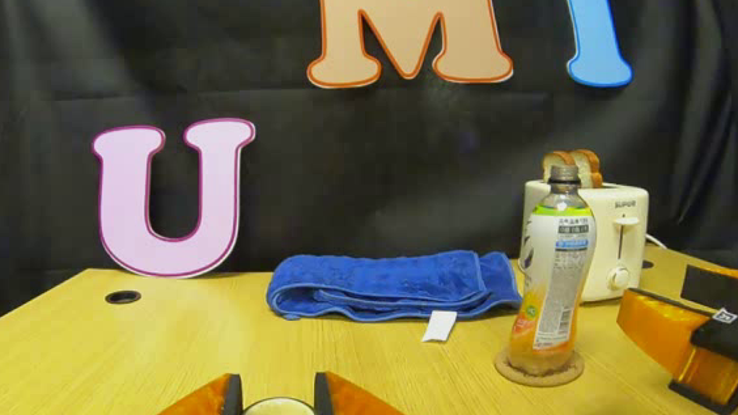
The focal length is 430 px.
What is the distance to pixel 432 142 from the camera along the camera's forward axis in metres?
0.676

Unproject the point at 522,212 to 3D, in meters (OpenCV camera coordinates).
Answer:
(0.270, 0.012, 0.698)

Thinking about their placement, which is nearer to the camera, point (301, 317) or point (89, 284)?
point (301, 317)

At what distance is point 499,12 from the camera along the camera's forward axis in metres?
0.639

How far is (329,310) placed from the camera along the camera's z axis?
498mm

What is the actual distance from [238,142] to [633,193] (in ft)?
1.992

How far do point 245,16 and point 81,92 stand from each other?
35.9 centimetres

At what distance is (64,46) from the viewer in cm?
60.5

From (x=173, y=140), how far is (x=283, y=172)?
21.6cm

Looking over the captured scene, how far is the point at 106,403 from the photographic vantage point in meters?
0.263

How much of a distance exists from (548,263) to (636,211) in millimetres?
251

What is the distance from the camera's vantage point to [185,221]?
68.5cm

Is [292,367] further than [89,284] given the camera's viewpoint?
No

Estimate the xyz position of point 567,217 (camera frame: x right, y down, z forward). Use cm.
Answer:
(15.8, 1.0, 30.6)

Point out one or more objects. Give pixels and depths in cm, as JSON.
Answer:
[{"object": "table", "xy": [32, 381], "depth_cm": 26.3}]

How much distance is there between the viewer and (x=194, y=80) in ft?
2.149

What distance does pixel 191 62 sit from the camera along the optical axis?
648 millimetres
